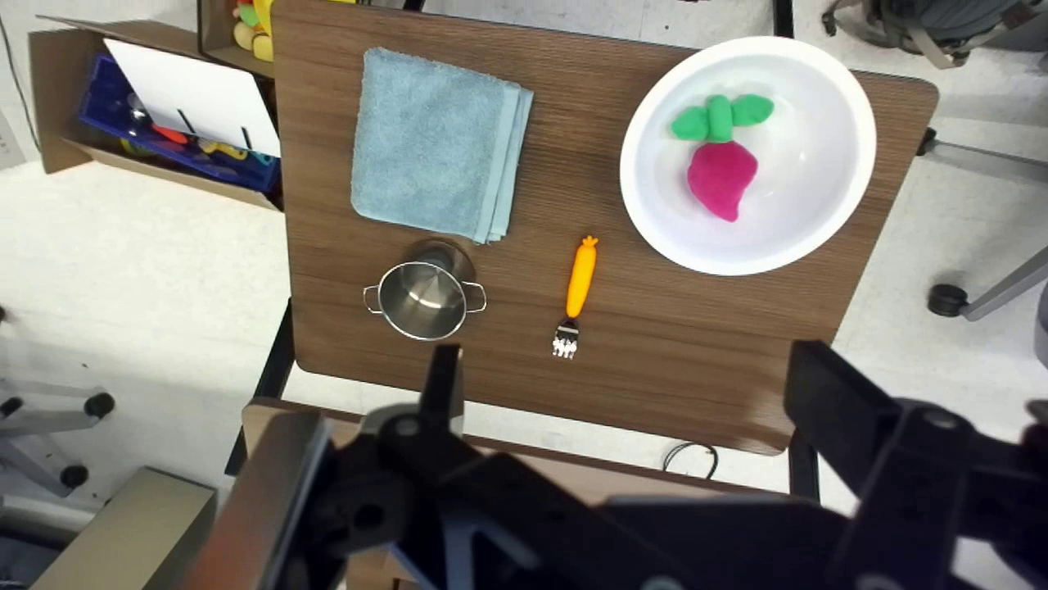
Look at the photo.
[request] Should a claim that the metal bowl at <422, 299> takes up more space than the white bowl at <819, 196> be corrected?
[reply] yes
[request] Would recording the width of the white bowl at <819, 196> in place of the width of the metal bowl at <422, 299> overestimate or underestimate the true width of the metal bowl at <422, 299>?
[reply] overestimate
